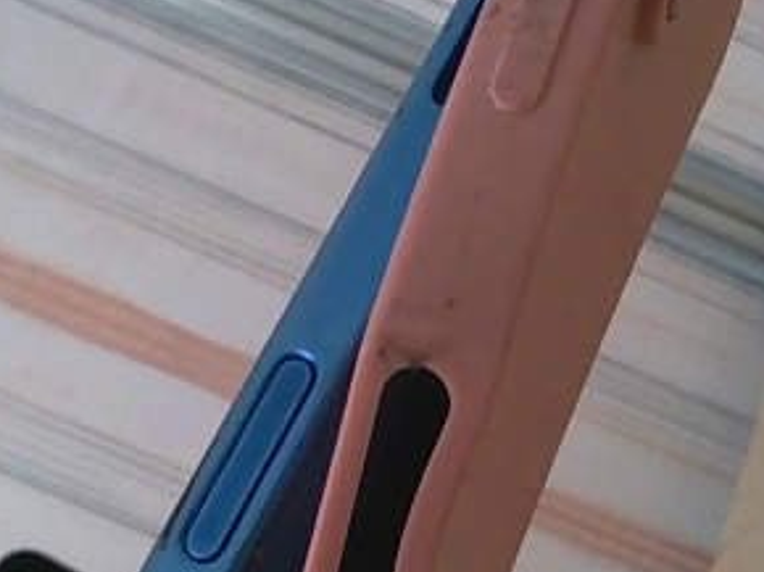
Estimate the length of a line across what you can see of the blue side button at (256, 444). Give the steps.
Real size ≈ 1.9 cm
Edges: (195, 557), (302, 360)
Apparent size = sqrt((302 - 195)^2 + (557 - 360)^2) = 224 px
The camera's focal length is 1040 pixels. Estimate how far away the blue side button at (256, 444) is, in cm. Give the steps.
Distance from the camera = focal length * real size / apparent size = 1040 * 1.9 / 224 = 8.8 cm
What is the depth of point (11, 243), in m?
0.709
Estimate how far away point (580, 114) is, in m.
0.075
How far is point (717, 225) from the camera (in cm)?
75.9
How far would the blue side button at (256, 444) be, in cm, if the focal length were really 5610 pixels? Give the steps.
Distance from the camera = focal length * real size / apparent size = 5610 * 1.9 / 224 = 47.6 cm
